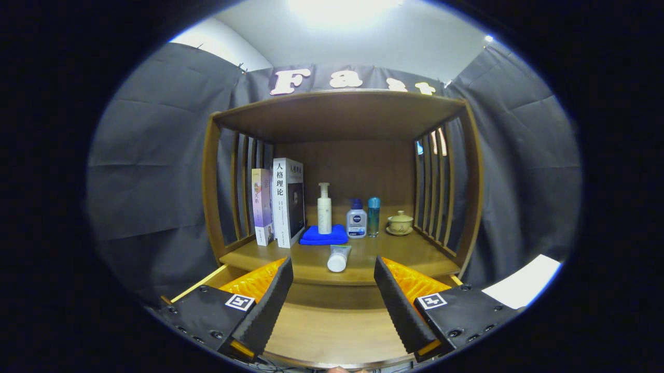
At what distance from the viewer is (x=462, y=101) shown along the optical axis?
217 mm

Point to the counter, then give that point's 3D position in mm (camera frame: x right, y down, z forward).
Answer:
(311, 267), at (-51, 177, 323)

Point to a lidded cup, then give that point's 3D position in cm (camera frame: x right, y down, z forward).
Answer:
(399, 223), at (19.4, 10.3, 48.4)

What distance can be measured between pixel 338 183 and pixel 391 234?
0.896 ft

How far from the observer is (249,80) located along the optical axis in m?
0.92

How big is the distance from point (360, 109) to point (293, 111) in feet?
0.47

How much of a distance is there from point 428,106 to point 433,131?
0.15m

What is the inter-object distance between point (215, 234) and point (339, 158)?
1.567 ft

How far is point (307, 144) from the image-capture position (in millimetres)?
601

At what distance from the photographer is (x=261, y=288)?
0.289ft

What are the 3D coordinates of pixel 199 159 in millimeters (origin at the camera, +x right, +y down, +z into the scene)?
(-733, -210, 677)

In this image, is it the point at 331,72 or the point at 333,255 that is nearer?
the point at 333,255

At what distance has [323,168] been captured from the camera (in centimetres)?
60.1

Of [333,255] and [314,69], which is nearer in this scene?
[333,255]

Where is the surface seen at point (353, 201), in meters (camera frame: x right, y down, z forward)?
(0.051, 0.027, 0.501)

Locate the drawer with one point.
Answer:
(332, 331)

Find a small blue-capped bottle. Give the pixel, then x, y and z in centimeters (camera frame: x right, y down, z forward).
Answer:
(357, 218), at (6.2, 8.6, 49.0)

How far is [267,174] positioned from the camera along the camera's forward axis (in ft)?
1.46

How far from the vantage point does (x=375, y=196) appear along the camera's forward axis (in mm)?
590

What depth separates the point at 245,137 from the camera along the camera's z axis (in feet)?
1.38

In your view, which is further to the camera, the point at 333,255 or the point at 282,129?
the point at 282,129

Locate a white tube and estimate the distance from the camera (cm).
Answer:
[339, 258], 29.7 cm

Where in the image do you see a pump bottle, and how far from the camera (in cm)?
[324,208], 50.7 cm
